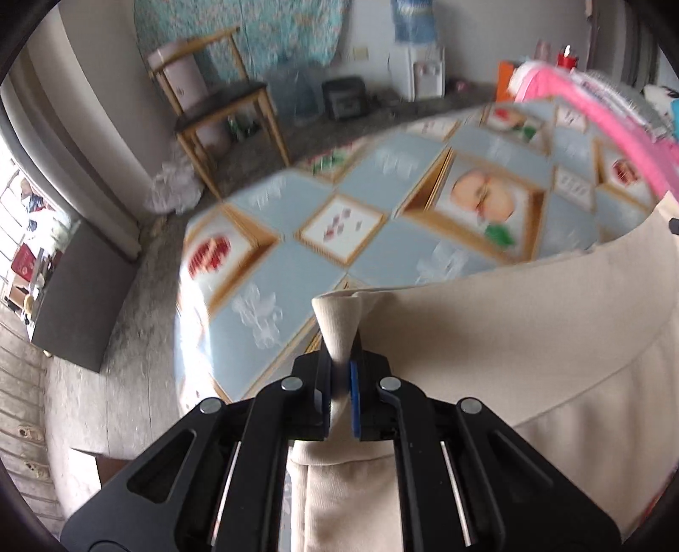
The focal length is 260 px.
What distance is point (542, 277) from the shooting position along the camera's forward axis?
0.159 metres

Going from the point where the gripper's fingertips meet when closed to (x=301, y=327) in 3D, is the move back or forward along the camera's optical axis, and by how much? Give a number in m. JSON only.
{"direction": "forward", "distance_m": 0.061}

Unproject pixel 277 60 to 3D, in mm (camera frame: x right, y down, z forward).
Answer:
(-362, -1188, 1089)

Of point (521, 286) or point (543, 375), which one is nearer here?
point (543, 375)

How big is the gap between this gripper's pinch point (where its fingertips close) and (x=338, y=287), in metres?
0.076

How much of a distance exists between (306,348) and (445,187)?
0.653 ft

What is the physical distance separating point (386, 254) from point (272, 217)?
0.411ft

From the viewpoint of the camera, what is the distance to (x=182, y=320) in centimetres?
22.2

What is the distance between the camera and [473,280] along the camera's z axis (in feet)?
0.484

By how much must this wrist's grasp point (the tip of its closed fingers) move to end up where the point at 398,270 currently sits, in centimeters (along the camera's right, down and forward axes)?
(4.5, -3.4, 7.1)

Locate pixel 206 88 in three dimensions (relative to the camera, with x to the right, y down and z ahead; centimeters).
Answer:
(-78.0, -105.5, 108.4)

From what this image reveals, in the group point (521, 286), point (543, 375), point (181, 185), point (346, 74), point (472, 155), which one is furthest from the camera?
point (346, 74)

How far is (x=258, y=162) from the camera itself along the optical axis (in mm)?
1156

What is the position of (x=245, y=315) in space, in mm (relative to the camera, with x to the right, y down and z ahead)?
(-80, 38, 204)

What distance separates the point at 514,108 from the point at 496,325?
0.405 meters

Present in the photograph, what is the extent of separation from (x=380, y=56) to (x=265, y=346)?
175.5 centimetres

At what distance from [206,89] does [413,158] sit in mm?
1498

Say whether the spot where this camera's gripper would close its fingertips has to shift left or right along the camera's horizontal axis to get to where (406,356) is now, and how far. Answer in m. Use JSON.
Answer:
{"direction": "right", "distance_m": 0.034}

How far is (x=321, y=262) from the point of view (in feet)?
0.717

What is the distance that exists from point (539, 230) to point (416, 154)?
0.159 m

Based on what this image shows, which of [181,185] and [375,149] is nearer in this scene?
[375,149]

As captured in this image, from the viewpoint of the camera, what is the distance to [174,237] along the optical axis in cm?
101.4

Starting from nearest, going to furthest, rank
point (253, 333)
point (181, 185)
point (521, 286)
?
point (521, 286), point (253, 333), point (181, 185)

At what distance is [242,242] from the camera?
24.9cm

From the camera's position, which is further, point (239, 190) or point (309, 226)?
point (239, 190)

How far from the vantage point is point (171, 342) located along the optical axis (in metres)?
0.745

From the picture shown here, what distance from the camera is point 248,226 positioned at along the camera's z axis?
0.855ft
